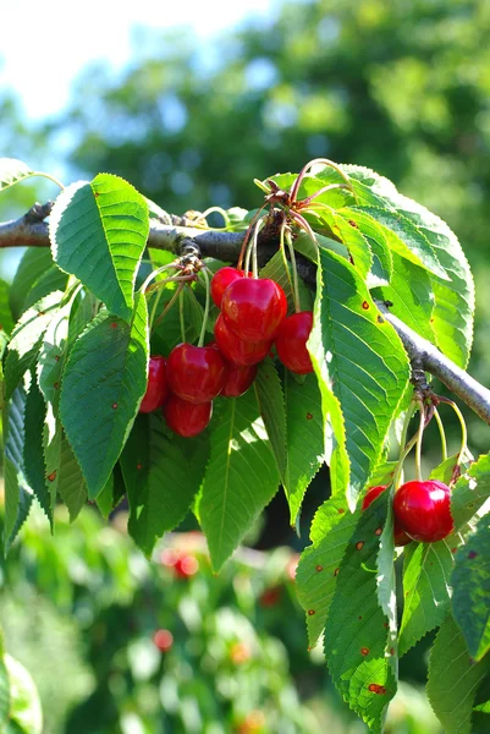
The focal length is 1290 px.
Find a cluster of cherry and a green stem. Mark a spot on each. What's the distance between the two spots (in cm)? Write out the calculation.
Cluster of cherry: at (227, 351), depth ≈ 46.8 cm
Green stem: at (293, 272), depth ≈ 47.2 cm
Gap across the image ≈ 3.8 cm
Depth gap = 47.2 - 46.8 = 0.4 cm
Total distance = sqrt(gap across the image^2 + depth gap^2) = sqrt(3.8^2 + 0.4^2) = 3.8 cm
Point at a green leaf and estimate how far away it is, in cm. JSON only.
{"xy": [354, 373], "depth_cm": 43.7}
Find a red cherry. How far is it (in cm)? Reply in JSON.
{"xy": [254, 308], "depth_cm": 44.9}
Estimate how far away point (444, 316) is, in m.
0.525
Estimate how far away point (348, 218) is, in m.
0.472
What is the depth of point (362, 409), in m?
0.432
